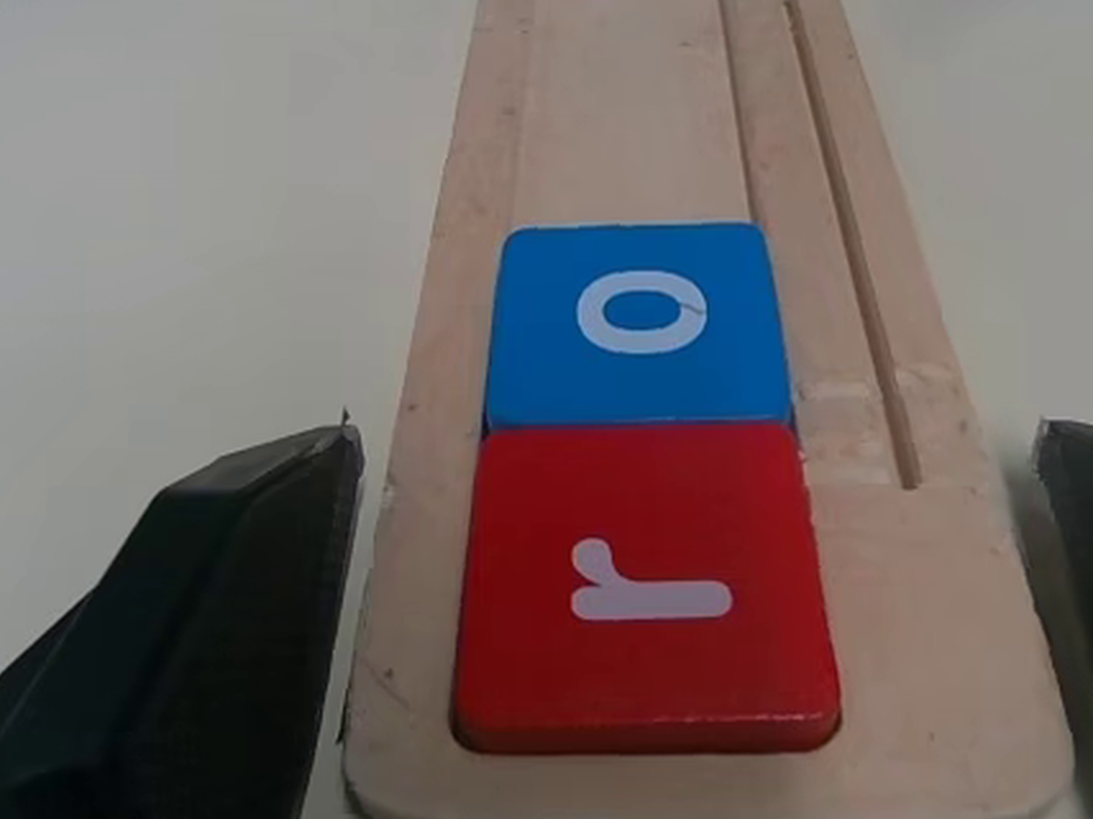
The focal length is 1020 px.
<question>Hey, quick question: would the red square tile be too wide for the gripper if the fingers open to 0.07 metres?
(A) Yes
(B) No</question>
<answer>(B) No</answer>
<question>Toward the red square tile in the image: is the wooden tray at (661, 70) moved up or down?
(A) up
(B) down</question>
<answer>(B) down</answer>
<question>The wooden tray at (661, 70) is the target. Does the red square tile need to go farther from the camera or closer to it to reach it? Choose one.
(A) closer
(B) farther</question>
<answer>(B) farther</answer>
